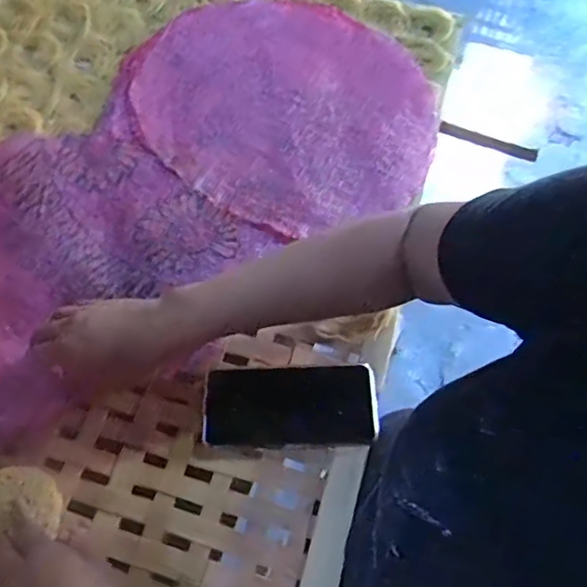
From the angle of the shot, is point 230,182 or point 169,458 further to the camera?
point 230,182

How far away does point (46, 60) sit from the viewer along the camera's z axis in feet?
2.444

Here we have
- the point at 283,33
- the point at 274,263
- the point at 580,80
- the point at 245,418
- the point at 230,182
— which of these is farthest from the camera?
the point at 580,80

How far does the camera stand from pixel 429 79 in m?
0.738

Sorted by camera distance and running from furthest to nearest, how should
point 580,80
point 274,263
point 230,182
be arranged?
point 580,80 > point 230,182 > point 274,263

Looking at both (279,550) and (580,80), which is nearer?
(279,550)

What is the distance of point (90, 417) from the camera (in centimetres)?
53.1

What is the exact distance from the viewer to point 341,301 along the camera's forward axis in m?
0.500

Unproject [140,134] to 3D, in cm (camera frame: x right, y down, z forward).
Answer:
(-17.6, -18.3, 67.2)

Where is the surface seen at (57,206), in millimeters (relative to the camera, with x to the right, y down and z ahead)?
(-250, -92, 620)

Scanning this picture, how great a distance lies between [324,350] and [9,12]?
0.617m

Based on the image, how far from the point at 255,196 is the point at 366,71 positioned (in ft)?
0.760

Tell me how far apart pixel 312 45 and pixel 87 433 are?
1.723 ft

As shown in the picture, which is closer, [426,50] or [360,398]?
[360,398]

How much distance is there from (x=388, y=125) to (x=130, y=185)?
306mm

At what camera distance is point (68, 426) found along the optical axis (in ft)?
1.722

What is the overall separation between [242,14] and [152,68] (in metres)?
0.146

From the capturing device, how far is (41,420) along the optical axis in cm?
52.5

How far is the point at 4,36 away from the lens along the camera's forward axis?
29.54 inches

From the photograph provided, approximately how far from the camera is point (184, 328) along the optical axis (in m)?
0.465

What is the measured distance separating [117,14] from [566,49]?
1.811 metres

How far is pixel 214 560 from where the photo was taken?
0.481 metres

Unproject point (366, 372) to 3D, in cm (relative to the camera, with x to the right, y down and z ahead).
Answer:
(6.9, 7.4, 54.8)
